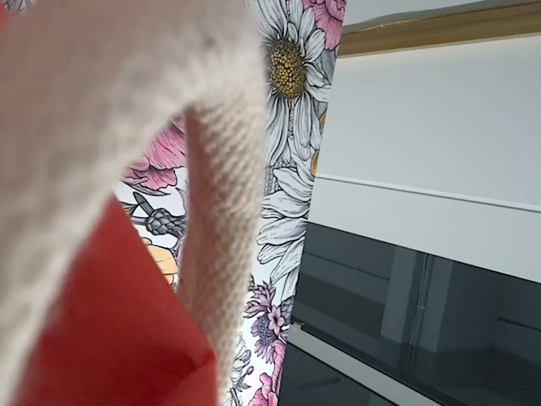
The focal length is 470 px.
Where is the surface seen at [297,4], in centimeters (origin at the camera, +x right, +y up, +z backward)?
(3.5, 30.8, -83.4)

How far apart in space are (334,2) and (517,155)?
1.173m

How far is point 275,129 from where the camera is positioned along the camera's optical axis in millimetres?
851

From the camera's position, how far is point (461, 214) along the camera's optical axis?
1984 mm

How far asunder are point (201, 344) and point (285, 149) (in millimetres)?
785

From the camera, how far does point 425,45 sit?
206.5cm

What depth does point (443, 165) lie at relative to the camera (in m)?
2.032

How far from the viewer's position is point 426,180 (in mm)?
2079

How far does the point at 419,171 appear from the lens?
2.105m

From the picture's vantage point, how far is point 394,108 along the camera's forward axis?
2179mm

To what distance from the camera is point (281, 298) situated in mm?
938

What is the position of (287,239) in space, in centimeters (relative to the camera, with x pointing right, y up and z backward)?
(2.0, -6.2, -92.1)

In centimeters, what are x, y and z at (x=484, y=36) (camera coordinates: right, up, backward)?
(68.0, 53.2, -190.7)

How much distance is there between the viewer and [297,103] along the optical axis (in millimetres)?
874

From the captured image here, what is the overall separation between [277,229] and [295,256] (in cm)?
7.5
